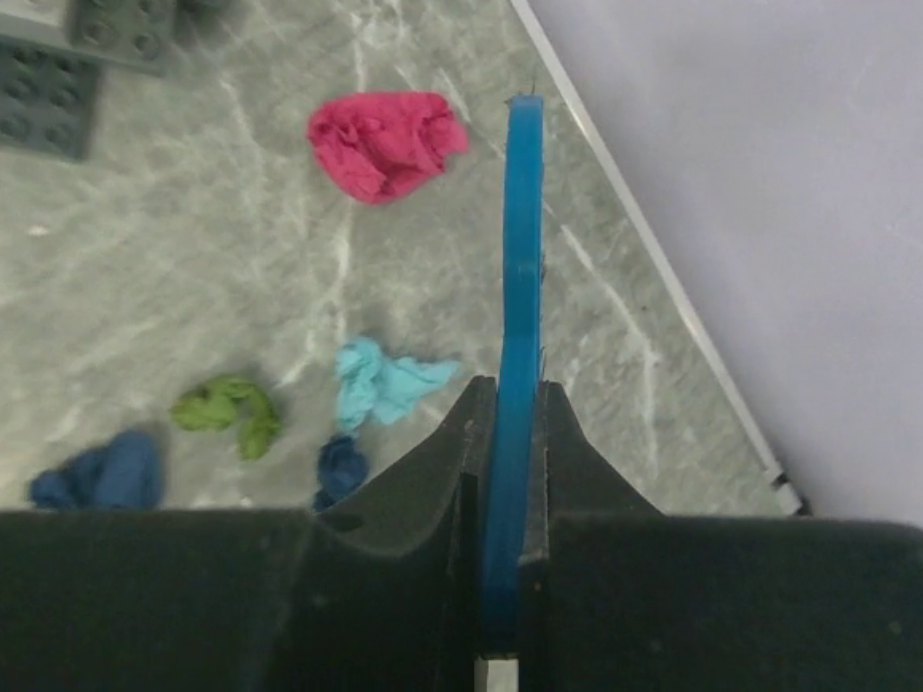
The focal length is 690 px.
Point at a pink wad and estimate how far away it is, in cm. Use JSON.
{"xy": [384, 136], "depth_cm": 33.3}
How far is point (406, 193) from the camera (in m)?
0.361
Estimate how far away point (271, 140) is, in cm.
34.1
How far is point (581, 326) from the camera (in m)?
0.407
